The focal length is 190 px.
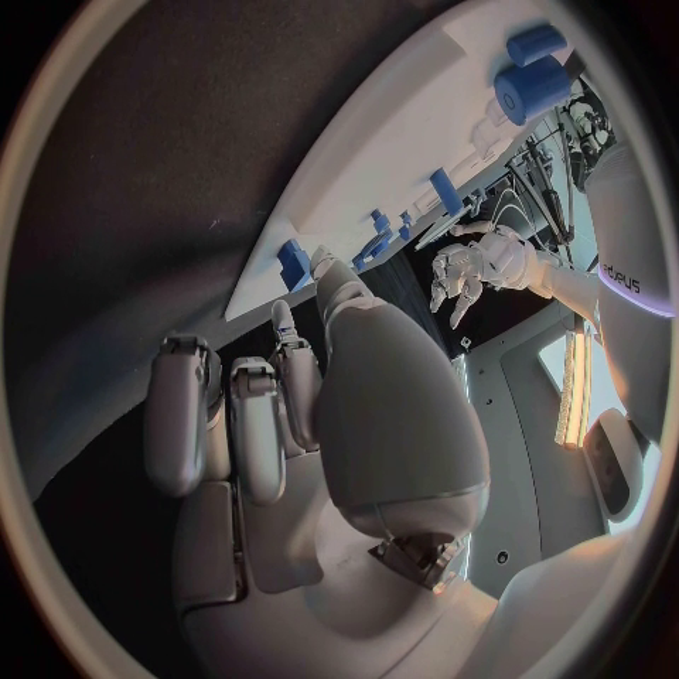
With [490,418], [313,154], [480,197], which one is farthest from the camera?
[490,418]

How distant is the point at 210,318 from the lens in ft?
0.515

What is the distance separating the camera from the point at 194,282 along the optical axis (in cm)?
10.1

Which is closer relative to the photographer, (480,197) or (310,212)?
(310,212)

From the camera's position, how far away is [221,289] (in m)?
0.133

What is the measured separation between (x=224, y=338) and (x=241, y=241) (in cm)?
15.9

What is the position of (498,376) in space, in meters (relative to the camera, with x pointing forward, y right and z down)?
(1.800, 1.998, 0.370)

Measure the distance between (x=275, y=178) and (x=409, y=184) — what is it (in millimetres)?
113

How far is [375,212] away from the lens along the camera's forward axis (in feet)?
0.485

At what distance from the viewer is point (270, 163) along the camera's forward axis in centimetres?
7.3

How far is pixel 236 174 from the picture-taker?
66 millimetres

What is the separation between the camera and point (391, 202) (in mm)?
156

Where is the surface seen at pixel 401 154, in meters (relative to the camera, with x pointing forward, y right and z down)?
(0.086, 0.038, -0.084)

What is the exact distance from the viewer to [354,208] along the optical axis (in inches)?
4.83

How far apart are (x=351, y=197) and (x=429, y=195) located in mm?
198

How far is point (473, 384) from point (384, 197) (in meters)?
2.689

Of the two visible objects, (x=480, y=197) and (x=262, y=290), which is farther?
(x=480, y=197)

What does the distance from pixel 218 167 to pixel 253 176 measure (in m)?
0.020

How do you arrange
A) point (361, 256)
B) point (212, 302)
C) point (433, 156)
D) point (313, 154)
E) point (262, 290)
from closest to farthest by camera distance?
point (313, 154) → point (433, 156) → point (212, 302) → point (262, 290) → point (361, 256)

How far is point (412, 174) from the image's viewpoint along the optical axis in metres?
0.118

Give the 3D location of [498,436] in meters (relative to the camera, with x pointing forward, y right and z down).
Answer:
(1.295, 1.525, 0.726)

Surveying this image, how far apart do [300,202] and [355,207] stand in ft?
0.150
